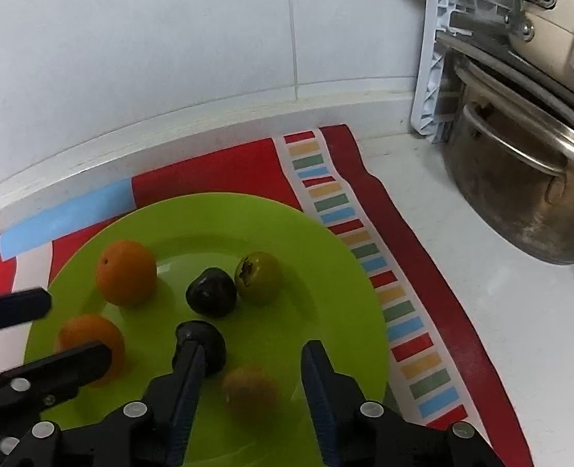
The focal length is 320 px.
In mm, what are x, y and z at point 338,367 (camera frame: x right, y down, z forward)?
(27, 67, 150)

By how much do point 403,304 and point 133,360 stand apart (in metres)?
0.17

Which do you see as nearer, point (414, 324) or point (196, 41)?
point (414, 324)

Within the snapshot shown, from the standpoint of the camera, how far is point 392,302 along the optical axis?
189 millimetres

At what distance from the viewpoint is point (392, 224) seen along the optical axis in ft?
0.76

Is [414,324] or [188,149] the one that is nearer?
[414,324]

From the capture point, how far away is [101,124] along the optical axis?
22.6 centimetres

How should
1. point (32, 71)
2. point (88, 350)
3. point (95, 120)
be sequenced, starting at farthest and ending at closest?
point (95, 120) → point (32, 71) → point (88, 350)

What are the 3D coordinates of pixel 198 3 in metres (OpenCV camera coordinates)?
(-0.059, -0.175, 0.186)

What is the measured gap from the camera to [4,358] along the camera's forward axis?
15.6 centimetres

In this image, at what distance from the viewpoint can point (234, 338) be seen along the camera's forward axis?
0.17 m

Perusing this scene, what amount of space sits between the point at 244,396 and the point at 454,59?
0.29m

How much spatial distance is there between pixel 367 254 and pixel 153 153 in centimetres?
18.9

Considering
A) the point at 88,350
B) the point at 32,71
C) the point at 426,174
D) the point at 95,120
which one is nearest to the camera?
the point at 88,350

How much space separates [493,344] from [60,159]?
36.6 centimetres

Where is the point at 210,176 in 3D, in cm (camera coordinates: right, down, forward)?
(-6.2, -4.7, 25.5)

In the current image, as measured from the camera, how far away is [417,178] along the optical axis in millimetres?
272

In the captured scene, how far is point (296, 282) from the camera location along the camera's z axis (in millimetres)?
187

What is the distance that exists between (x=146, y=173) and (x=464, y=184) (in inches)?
10.86

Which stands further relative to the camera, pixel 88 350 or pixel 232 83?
pixel 232 83

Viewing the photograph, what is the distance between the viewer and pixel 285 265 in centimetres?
19.5

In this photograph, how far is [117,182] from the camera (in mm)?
248

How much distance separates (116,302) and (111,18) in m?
0.21
